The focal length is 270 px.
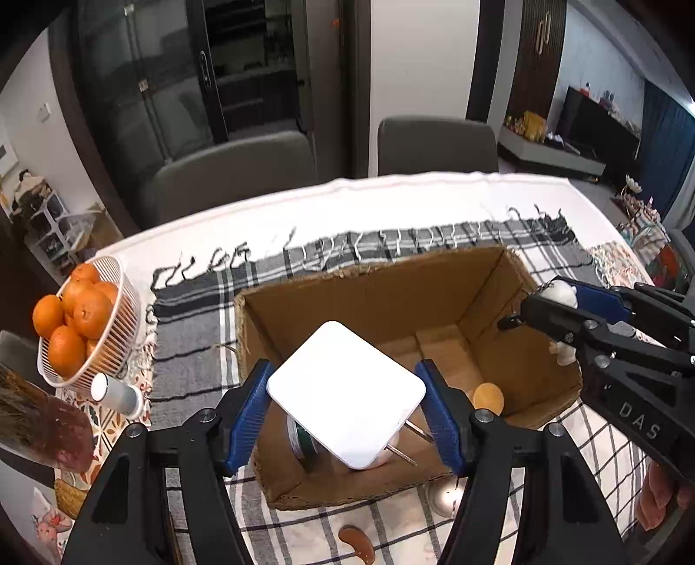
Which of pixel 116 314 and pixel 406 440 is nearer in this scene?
pixel 406 440

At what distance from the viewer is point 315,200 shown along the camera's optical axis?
0.492 metres

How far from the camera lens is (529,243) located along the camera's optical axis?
0.423 meters

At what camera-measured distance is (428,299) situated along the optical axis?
0.817ft

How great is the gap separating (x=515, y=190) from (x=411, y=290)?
1.793 feet

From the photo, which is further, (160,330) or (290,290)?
(160,330)

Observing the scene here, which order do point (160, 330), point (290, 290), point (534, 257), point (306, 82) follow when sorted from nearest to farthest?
point (290, 290), point (160, 330), point (534, 257), point (306, 82)

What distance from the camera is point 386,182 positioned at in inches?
20.66

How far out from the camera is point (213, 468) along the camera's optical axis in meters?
0.053

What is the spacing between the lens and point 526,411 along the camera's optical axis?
19.0 cm

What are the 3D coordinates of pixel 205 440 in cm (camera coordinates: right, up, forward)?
(-4.1, -4.3, 6.3)

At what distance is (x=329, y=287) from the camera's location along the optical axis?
0.198 metres

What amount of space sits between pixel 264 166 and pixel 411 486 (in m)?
0.562

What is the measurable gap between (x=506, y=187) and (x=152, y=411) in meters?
0.828

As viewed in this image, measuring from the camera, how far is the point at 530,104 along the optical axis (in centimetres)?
167.1

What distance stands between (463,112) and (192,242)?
1530 millimetres

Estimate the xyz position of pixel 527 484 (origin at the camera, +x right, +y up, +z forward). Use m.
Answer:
(0.059, -0.060, 0.053)
